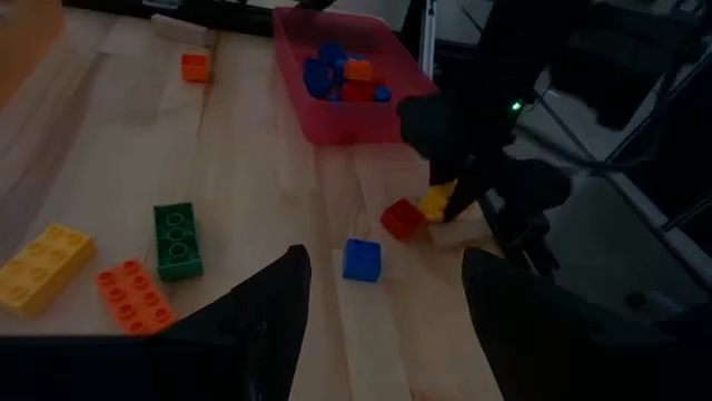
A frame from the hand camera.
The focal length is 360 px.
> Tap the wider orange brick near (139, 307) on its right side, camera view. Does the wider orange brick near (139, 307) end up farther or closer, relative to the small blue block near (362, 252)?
Farther
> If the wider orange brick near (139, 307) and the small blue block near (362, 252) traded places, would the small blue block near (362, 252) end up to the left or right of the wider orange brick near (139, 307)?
Left
